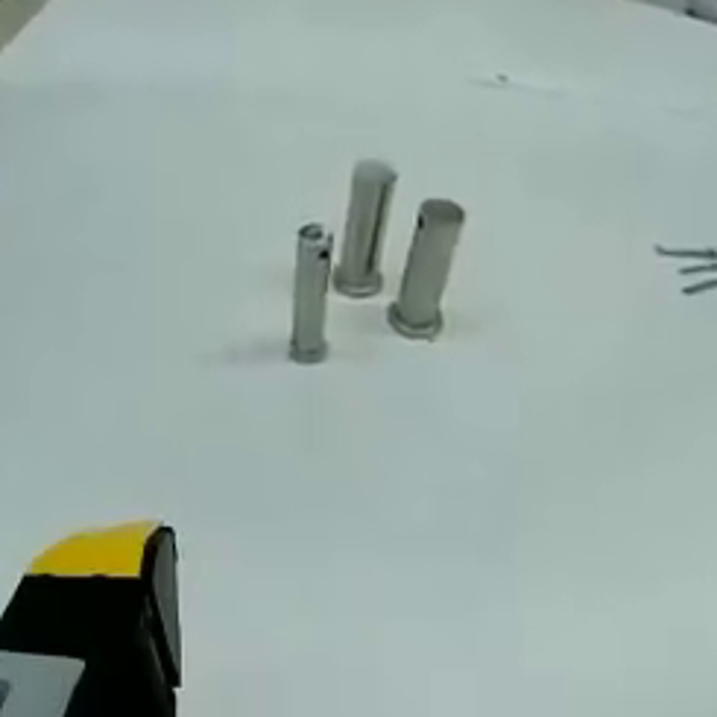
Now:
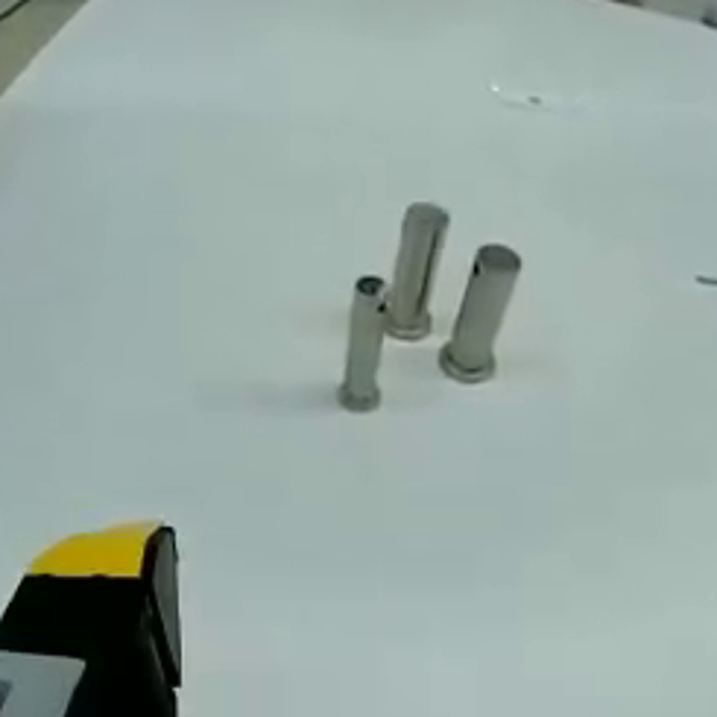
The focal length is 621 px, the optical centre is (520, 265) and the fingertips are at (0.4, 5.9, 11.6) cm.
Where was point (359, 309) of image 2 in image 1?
[303, 258]
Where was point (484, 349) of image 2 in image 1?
[431, 305]
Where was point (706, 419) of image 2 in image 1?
[659, 384]
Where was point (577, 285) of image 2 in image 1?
[537, 250]
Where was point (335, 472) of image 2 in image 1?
[280, 422]
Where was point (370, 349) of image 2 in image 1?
[315, 300]
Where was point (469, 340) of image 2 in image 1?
[416, 296]
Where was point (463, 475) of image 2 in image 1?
[407, 427]
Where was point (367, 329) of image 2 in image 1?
[311, 278]
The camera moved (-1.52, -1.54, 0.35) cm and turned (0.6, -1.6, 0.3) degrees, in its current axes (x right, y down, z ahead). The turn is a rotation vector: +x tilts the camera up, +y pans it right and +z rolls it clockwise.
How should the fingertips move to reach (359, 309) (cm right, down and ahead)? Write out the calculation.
Match in image 1: (303, 258)
Lens distortion: small
Without the rotation = (303, 258) rotated by (-0.6, 1.6, -0.3) degrees = (322, 266)
Parallax in y = 266 - 309 = -43 px
Pixels from centre = 266 - 265 = 1 px
Depth = (focal length * move down - pixels from centre * move ahead) / parallax = (621 * (-1.54) - 1 * 0.35) / (-43) = (-956.34 - 0.35) / (-43) = -956.69 / (-43) = 22.2 cm
Right of the camera = (x - centre x) * depth / focal length = (359 - 520) * 22.2 / 621 = -5.8 cm
Down from the camera = (y - centre y) * depth / focal length = (309 - 265) * 22.2 / 621 = 1.6 cm
From the fingertips = (right, down, depth) - fingertips = (-5.8, 1.6, 22.2) - (0.4, 5.9, 11.6) = (-6.2, -4.3, 10.6) cm
Would the fingertips close on that exact spot? no
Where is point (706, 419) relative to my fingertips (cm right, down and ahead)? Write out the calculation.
Match in image 1: (659, 384)
Lens distortion: too large to triangulate
Estimated depth ~ 30.3 cm
Right of the camera ~ 9.6 cm
Down from the camera ~ 7.9 cm
From the fingertips = (right, down, depth) - fingertips = (9.6, 7.9, 30.3) - (0.4, 5.9, 11.6) = (9.2, 2.0, 18.7) cm
Would the fingertips close on that exact spot? no
